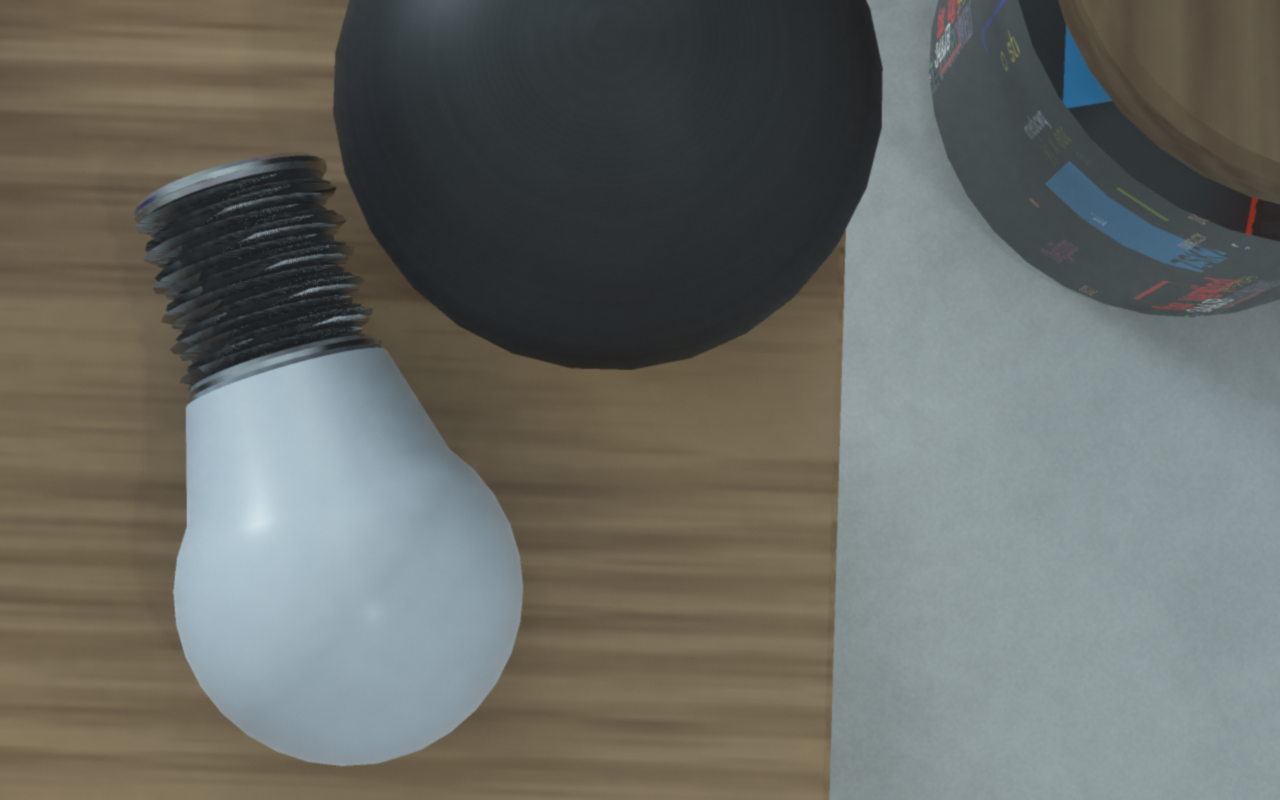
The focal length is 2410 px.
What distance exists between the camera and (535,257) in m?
0.270

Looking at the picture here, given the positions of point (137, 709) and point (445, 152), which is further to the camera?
point (137, 709)

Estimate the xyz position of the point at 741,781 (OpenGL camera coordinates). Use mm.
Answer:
(14, -51, -321)

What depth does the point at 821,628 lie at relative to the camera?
1.061ft

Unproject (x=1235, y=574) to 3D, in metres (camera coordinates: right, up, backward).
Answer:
(0.100, -0.029, -0.406)

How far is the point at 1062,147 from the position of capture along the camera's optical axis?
33.8 centimetres

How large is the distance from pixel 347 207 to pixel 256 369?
43 millimetres

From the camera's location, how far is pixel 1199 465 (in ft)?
1.336

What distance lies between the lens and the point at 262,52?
0.329 meters

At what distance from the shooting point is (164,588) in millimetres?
322

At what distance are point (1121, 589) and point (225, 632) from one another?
6.98 inches

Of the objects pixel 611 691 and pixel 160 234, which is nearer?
pixel 160 234

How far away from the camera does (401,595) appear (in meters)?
0.281

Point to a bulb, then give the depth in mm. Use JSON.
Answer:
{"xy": [317, 486], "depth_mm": 285}

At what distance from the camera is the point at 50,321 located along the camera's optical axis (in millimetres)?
325

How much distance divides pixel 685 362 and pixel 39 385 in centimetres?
8.7

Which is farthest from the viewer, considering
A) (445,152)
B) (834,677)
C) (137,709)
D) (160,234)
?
(834,677)

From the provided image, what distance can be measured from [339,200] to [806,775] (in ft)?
0.327
